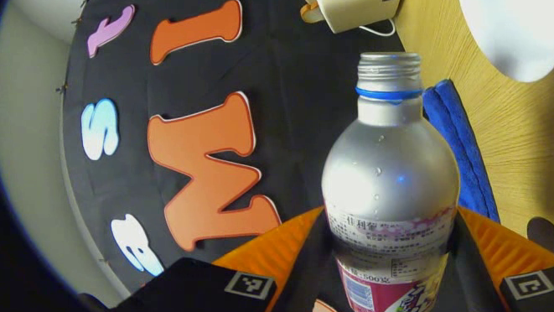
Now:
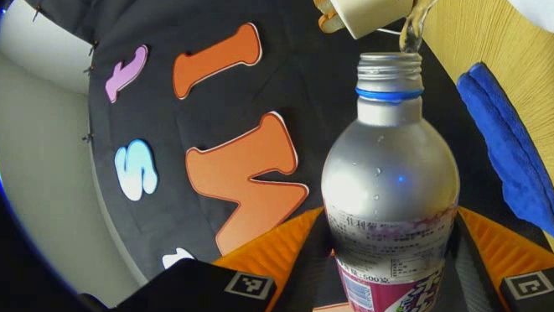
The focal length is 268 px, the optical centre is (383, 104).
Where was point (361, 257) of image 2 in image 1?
on the gripper
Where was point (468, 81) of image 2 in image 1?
[433, 96]
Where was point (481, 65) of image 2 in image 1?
[448, 82]
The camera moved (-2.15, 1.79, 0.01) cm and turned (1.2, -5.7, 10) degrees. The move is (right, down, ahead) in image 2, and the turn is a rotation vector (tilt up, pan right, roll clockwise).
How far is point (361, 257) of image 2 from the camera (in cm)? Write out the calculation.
In image 1: it moves with the camera, so can't triangulate
Depth by eye ≈ 10.1 cm
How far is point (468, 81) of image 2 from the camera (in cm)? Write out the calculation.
In image 1: (433, 96)
Lens distortion: small
With the camera's turn undone = (433, 96) rotated by (-1.2, 5.7, -10) degrees = (459, 90)
Disparity in x = 459 - 468 = -9 px, too small to triangulate
Depth by eye ≈ 47.3 cm
